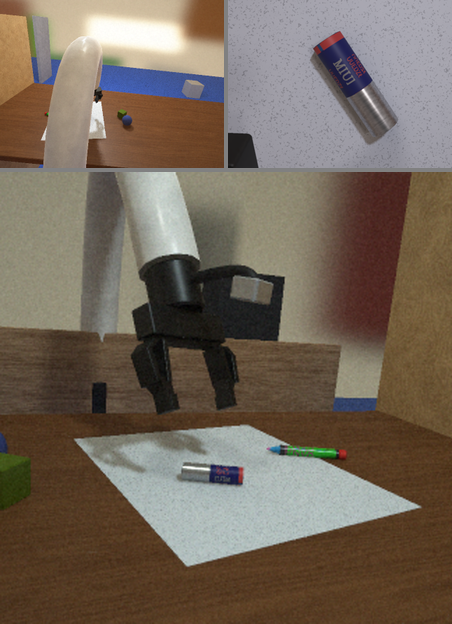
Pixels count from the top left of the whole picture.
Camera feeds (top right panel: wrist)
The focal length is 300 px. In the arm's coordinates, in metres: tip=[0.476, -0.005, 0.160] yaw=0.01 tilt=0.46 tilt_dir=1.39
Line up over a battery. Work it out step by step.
Battery: pixel (356, 84)
Going straight down, the gripper lands at: (358, 116)
Error right in the image ≈ -0.004 m
Error up in the image ≈ 0.025 m
Image right, in the arm's axes = (cos(yaw), sin(yaw)) = (cos(0.01), sin(0.01)) = (1.000, 0.010)
Image up, in the arm's axes = (-sin(yaw), cos(yaw)) = (-0.010, 1.000)
Move = error right × image right + error up × image up = -0.004 × (1.000, 0.010) + 0.025 × (-0.010, 1.000) = (-0.004, 0.025) m
Target = tip + move = (0.476, -0.005) + (-0.004, 0.025) = (0.472, 0.020) m
Length of the move = √((-0.004)² + 0.025²) = 0.025 m
Lined up before moving (within 0.02 m)? 0.025 ≥ 0.02, so no
